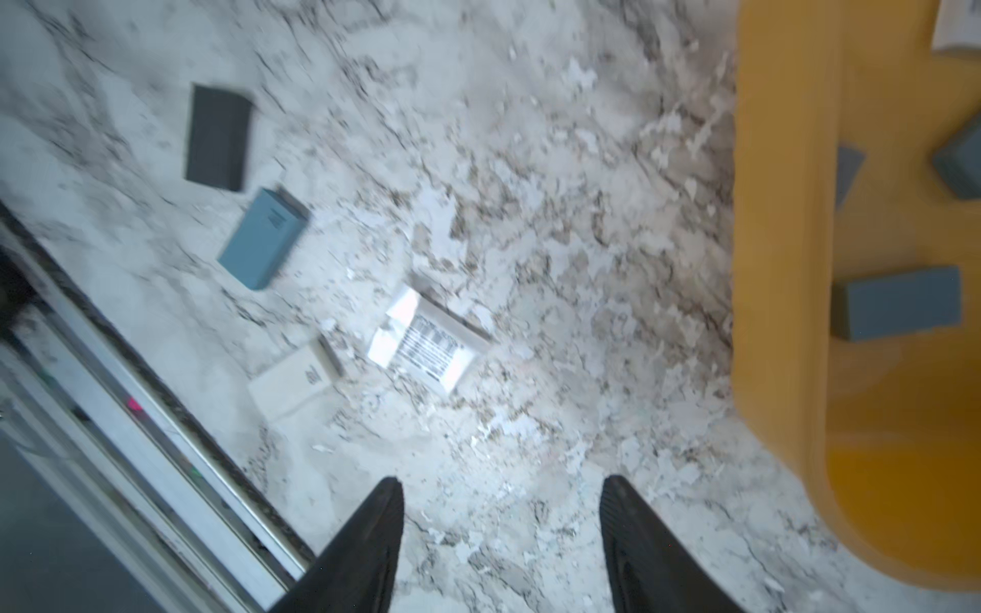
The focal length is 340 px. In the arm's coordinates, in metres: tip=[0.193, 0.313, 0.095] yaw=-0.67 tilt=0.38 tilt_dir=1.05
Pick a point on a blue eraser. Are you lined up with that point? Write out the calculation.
Blue eraser: at (262, 239)
Spot straight below the gripper: (505, 391)
Offset right in the image: about -0.123 m
Offset up in the image: about 0.073 m
Image right, in the arm's axes = (cos(yaw), sin(yaw)) = (cos(-0.67), sin(-0.67)) = (0.784, -0.621)
Image up, in the arm's axes = (-sin(yaw), cos(yaw)) = (0.621, 0.784)
Move = offset right * image right + offset up * image up = -0.123 * (0.784, -0.621) + 0.073 * (0.621, 0.784) = (-0.051, 0.134) m
Goal = tip + move = (0.193, 0.313) + (-0.051, 0.134) = (0.142, 0.447) m
Distance to move = sqrt((-0.051)^2 + 0.134^2) = 0.143 m
Lined up (within 0.02 m)? 0.143 >= 0.02, so no
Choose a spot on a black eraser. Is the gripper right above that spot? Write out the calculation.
Black eraser: at (217, 138)
Spot straight below the gripper: (505, 391)
Offset right in the image: about -0.144 m
Offset up in the image: about 0.118 m
Image right, in the arm's axes = (cos(yaw), sin(yaw)) = (cos(-0.67), sin(-0.67)) = (0.784, -0.621)
Image up, in the arm's axes = (-sin(yaw), cos(yaw)) = (0.621, 0.784)
Move = offset right * image right + offset up * image up = -0.144 * (0.784, -0.621) + 0.118 * (0.621, 0.784) = (-0.040, 0.182) m
Goal = tip + move = (0.193, 0.313) + (-0.040, 0.182) = (0.153, 0.495) m
Distance to move = sqrt((-0.040)^2 + 0.182^2) = 0.186 m
Lined up (within 0.02 m)? 0.186 >= 0.02, so no
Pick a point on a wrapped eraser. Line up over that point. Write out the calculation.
Wrapped eraser: at (429, 345)
Spot straight below the gripper: (505, 391)
Offset right in the image: about -0.037 m
Offset up in the image: about 0.024 m
Image right, in the arm's axes = (cos(yaw), sin(yaw)) = (cos(-0.67), sin(-0.67)) = (0.784, -0.621)
Image up, in the arm's axes = (-sin(yaw), cos(yaw)) = (0.621, 0.784)
Move = offset right * image right + offset up * image up = -0.037 * (0.784, -0.621) + 0.024 * (0.621, 0.784) = (-0.014, 0.042) m
Goal = tip + move = (0.193, 0.313) + (-0.014, 0.042) = (0.179, 0.355) m
Distance to move = sqrt((-0.014)^2 + 0.042^2) = 0.044 m
Already lined up (within 0.02 m)? 0.044 >= 0.02, so no
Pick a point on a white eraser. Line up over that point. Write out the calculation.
White eraser: at (292, 382)
Spot straight below the gripper: (505, 391)
Offset right in the image: about -0.112 m
Offset up in the image: about 0.003 m
Image right, in the arm's axes = (cos(yaw), sin(yaw)) = (cos(-0.67), sin(-0.67)) = (0.784, -0.621)
Image up, in the arm's axes = (-sin(yaw), cos(yaw)) = (0.621, 0.784)
Move = offset right * image right + offset up * image up = -0.112 * (0.784, -0.621) + 0.003 * (0.621, 0.784) = (-0.086, 0.072) m
Goal = tip + move = (0.193, 0.313) + (-0.086, 0.072) = (0.107, 0.385) m
Distance to move = sqrt((-0.086)^2 + 0.072^2) = 0.112 m
Already lined up (within 0.02 m)? 0.112 >= 0.02, so no
